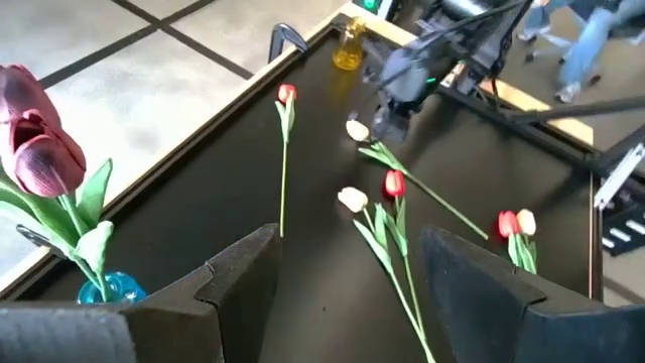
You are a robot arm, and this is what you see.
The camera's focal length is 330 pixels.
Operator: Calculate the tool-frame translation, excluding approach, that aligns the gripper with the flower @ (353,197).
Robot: right 3.7 cm and down 15.4 cm
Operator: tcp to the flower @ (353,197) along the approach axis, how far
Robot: 41.8 cm
